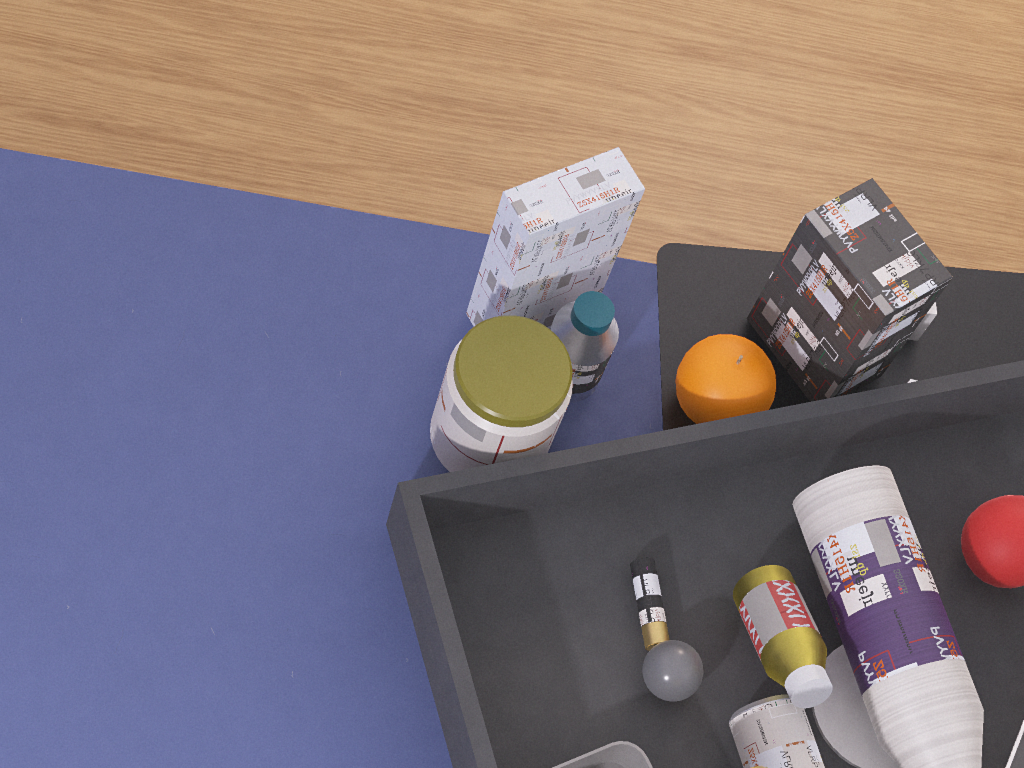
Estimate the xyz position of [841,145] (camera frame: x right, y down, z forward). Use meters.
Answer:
(0.403, -0.291, 2.485)

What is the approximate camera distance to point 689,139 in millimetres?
2452

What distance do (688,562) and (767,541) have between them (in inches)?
2.54

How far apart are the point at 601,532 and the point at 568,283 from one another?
0.608ft

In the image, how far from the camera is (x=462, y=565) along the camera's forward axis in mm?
1463

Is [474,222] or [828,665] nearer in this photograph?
[828,665]

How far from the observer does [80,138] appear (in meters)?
2.312

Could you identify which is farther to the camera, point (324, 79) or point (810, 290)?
point (324, 79)

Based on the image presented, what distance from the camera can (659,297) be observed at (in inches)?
62.80

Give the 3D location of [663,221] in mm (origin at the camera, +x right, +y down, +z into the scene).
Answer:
(178, -191, 2392)

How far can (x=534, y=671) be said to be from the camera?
1.435 meters

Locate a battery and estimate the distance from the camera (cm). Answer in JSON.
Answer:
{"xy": [649, 602], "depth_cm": 145.4}

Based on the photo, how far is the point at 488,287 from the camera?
1.498 metres

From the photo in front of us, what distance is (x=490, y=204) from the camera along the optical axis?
236.3 cm

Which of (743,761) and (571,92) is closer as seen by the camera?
(743,761)

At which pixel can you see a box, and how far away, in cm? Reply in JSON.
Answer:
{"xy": [847, 293], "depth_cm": 146.0}

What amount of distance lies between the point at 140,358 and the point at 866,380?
0.554 m

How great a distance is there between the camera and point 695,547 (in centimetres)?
150.0

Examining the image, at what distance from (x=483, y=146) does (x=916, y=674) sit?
1.152 m
